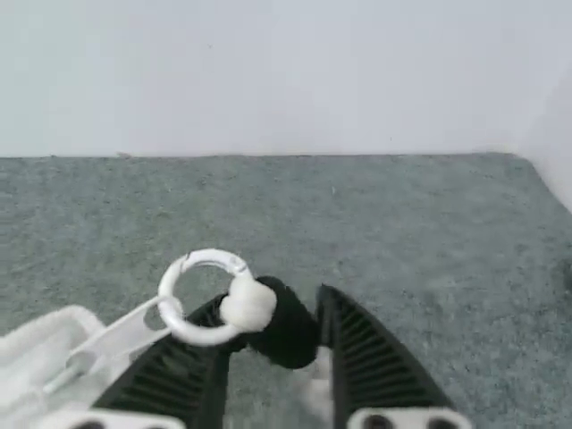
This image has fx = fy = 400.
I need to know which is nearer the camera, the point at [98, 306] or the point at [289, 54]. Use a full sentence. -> For the point at [98, 306] versus the point at [289, 54], closer to the camera is the point at [98, 306].
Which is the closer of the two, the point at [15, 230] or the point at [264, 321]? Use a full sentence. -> Comparing how far the point at [15, 230] and the point at [264, 321] are from the camera, the nearer is the point at [264, 321].
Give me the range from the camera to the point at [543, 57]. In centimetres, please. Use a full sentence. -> Looking through the camera, the point at [543, 57] is about 40.5 centimeters away.
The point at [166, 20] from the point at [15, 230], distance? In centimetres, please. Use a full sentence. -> The estimated distance from the point at [15, 230] to the point at [166, 20] is 24.9 centimeters.
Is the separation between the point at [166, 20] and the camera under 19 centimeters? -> No
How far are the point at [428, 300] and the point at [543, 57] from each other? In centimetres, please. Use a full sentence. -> distance from the point at [428, 300] to the point at [543, 57] is roughly 27.6 centimeters
